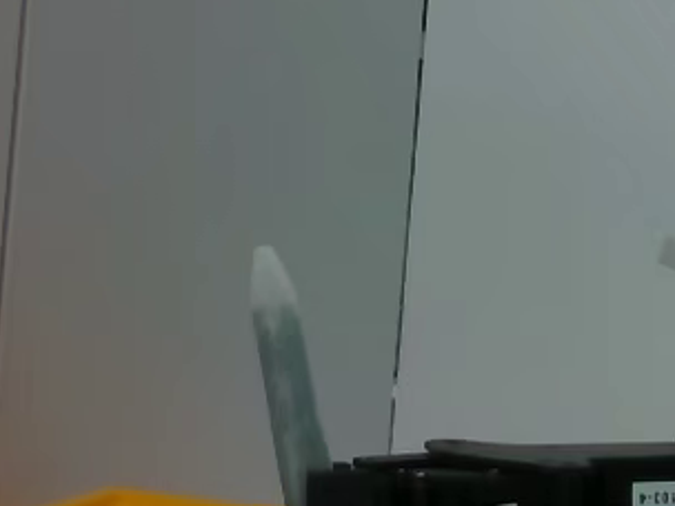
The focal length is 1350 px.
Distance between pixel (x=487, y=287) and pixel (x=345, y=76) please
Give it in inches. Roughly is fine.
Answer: 7 in
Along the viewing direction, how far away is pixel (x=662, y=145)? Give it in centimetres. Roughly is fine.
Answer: 90 cm
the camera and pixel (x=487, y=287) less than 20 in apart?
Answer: no
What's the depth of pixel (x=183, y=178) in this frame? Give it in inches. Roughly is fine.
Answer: 29 in
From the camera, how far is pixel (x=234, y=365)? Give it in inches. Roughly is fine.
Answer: 31 in
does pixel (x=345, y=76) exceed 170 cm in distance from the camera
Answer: no
